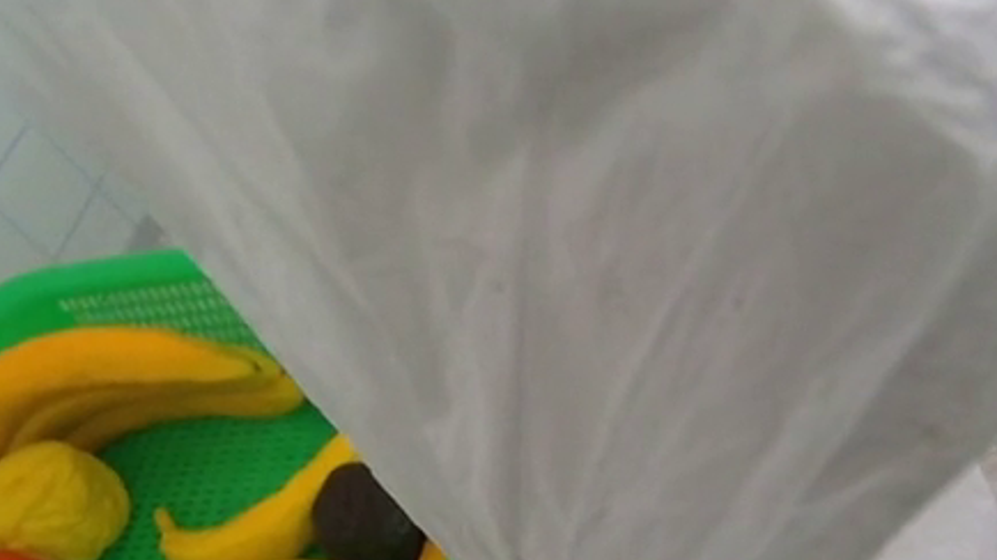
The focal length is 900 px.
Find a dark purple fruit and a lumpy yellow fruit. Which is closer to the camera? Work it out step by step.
Dark purple fruit: at (366, 517), depth ≈ 42.5 cm
Lumpy yellow fruit: at (47, 506), depth ≈ 47.3 cm
Depths: 42.5 < 47.3
Closer: dark purple fruit
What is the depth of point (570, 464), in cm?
8.2
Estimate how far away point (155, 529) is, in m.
0.52
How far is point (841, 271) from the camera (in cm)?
7.6
